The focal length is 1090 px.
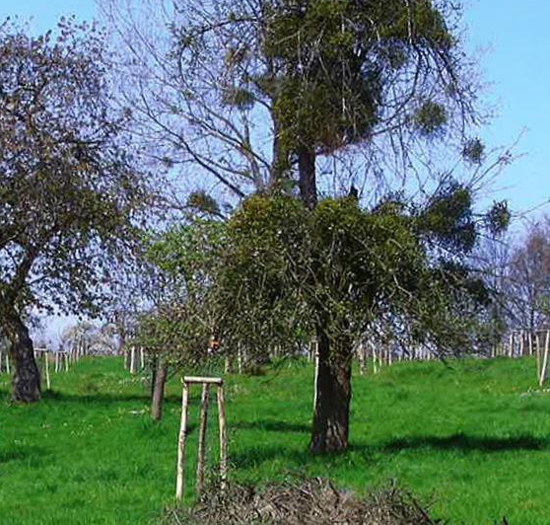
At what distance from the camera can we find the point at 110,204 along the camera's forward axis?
1264 inches

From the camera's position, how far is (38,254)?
32.2 m

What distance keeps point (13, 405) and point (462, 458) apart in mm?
16209

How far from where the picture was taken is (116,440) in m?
22.8

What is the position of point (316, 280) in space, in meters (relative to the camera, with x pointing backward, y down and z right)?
(-18.44, 0.31, 0.71)

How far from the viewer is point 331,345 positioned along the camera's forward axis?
18.4m

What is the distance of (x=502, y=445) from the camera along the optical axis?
20224 mm

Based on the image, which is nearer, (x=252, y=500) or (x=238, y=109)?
(x=252, y=500)

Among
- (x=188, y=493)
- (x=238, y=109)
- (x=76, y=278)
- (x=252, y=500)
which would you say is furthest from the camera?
(x=76, y=278)

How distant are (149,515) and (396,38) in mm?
10537

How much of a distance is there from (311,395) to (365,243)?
13628 mm

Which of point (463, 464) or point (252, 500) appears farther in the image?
point (463, 464)

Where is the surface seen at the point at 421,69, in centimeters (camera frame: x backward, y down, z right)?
(-2078, -368, 280)

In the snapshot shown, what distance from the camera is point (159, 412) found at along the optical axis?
2575 cm

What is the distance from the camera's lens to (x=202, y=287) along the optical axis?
19278 mm

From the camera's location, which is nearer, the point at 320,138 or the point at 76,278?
the point at 320,138

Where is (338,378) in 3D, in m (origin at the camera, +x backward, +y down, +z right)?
(-19.73, 2.11, 1.16)

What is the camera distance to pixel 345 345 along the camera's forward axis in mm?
18599

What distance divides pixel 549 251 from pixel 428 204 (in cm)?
5165

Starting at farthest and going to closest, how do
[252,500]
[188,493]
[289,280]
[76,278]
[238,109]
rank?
[76,278], [238,109], [289,280], [188,493], [252,500]

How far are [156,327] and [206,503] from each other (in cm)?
753

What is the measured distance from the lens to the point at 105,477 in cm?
1799

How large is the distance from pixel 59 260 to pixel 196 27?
1257cm
